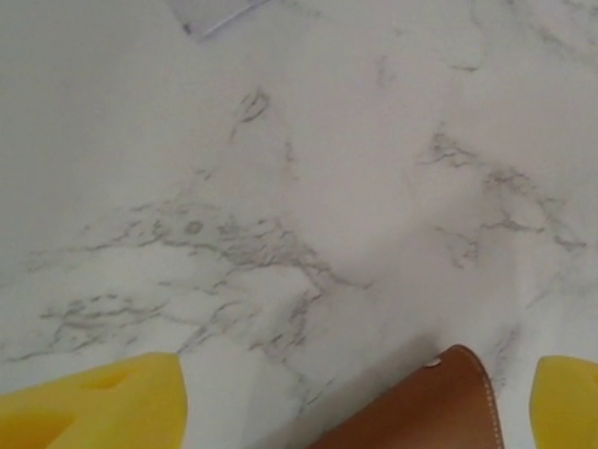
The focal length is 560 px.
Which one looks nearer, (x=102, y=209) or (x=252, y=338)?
(x=102, y=209)

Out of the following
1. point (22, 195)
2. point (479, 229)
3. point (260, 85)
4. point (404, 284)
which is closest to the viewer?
point (22, 195)

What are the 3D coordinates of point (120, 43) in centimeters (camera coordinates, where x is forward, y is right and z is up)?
(16.2, -5.1, 5.2)

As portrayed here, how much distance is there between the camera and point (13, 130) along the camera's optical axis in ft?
0.49

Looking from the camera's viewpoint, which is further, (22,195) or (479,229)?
(479,229)

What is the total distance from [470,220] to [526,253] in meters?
0.04

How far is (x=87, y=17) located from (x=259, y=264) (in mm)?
89

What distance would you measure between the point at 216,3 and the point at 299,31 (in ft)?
0.10

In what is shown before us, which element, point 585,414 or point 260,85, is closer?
point 585,414

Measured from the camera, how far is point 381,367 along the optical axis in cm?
21.4

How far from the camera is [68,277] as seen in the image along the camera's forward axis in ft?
0.52

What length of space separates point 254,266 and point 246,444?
5.8 cm

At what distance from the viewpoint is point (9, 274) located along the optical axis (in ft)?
0.49

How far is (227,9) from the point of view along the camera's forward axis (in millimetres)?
179

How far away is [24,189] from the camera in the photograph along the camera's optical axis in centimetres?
15.1

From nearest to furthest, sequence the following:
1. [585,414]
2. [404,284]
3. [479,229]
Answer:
[585,414] < [404,284] < [479,229]

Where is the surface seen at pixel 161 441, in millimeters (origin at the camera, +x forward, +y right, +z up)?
(89, -21, -34)

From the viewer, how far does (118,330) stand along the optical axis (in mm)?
164

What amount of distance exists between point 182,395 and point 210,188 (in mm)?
89

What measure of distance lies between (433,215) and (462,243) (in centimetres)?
2.2

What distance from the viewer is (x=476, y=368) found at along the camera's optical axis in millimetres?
215

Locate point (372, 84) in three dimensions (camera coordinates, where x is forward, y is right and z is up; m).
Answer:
(0.209, 0.028, 0.053)

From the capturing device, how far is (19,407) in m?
0.08
